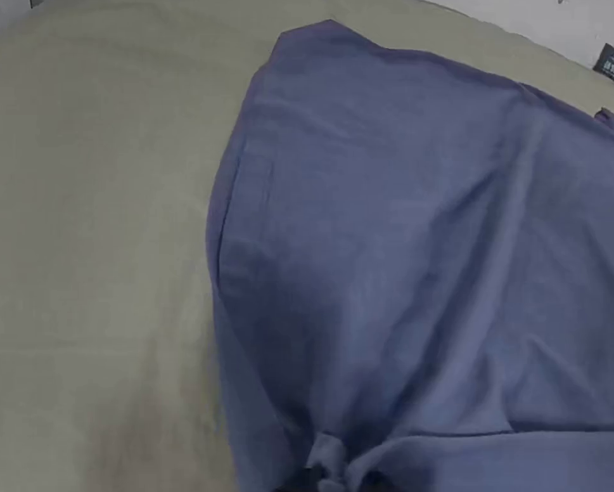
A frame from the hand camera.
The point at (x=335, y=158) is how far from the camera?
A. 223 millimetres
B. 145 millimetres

A

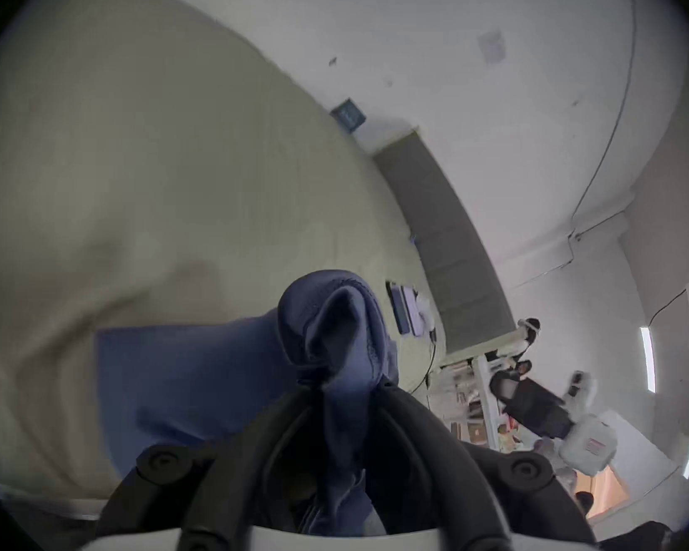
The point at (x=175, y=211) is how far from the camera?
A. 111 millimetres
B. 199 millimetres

B

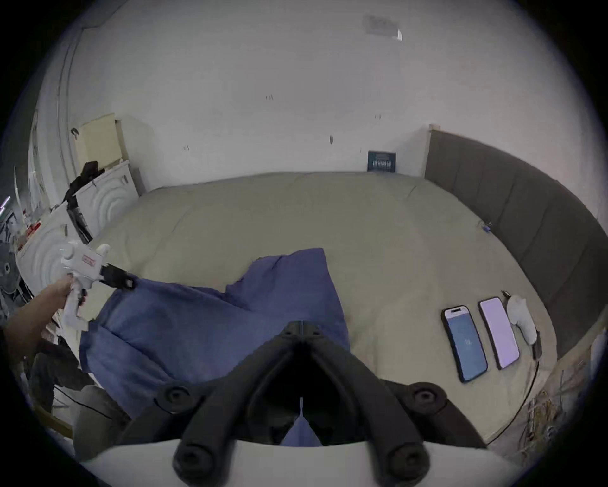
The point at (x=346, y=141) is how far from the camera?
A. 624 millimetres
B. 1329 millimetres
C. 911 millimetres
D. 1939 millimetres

C

